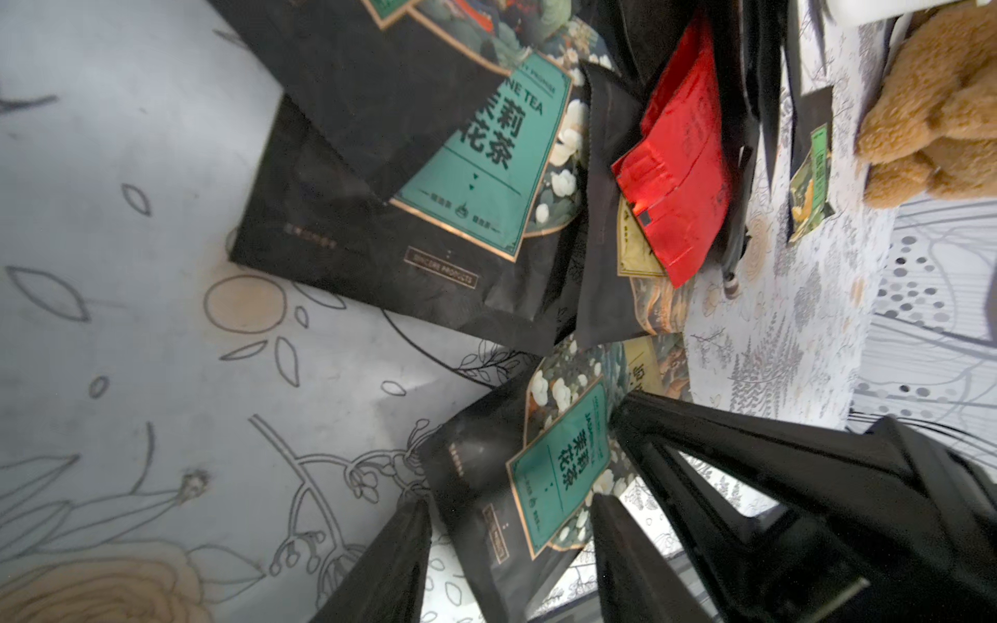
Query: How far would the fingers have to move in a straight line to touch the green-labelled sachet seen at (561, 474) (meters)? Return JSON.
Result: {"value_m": 0.028}
